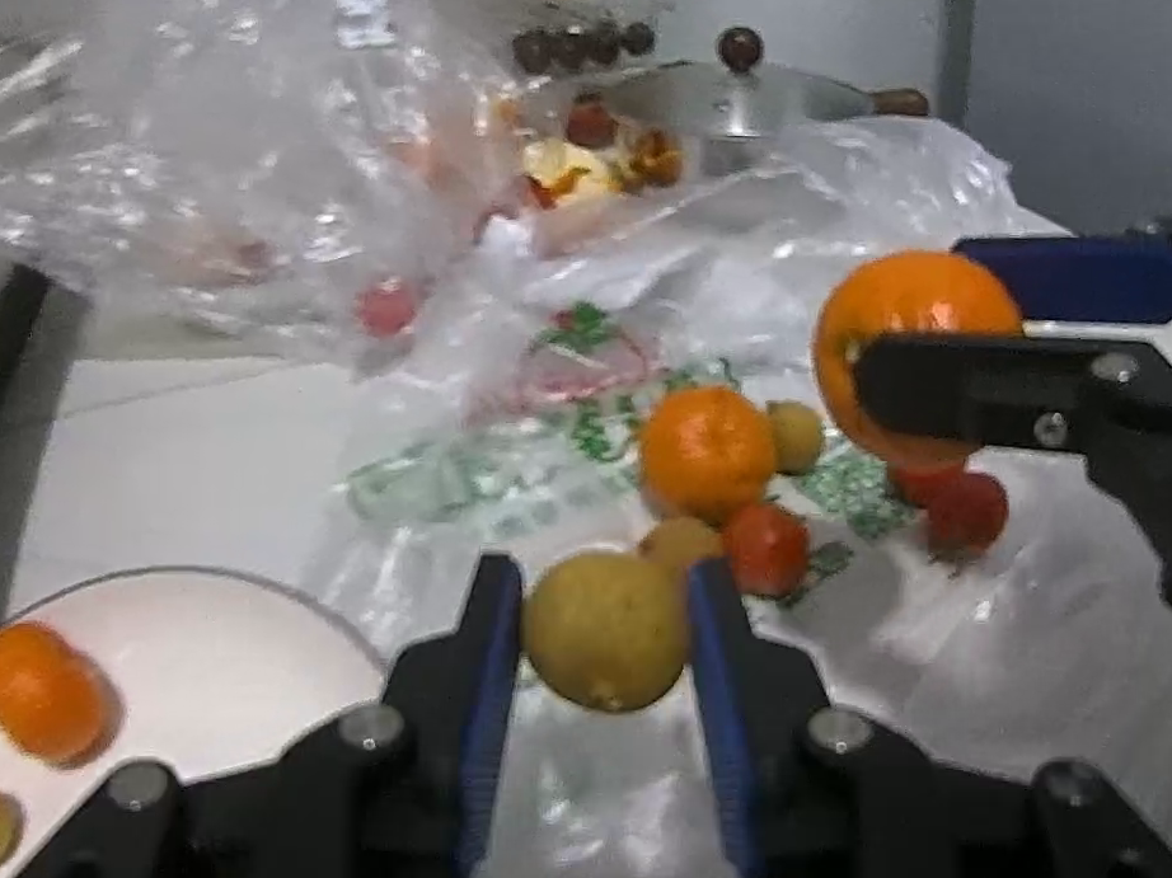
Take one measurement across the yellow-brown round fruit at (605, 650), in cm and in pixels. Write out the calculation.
Actual span ≈ 2.5 cm
Endpoints: (603, 551), (607, 714)
Span in pixels = √((607 - 603)² + (714 - 551)²) = 163 px
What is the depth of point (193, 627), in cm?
19.8
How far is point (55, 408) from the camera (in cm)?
33.1
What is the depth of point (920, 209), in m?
0.299
